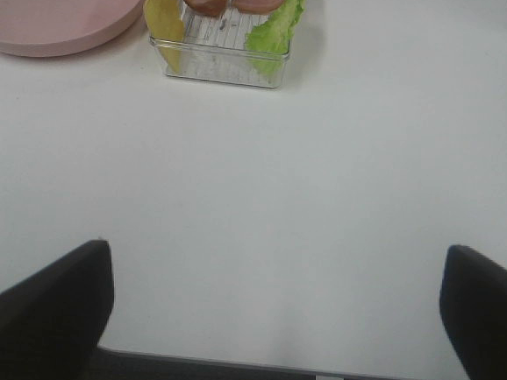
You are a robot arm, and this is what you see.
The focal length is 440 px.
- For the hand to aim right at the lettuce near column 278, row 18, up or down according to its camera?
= up
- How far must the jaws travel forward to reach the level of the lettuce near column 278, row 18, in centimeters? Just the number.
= 35.7
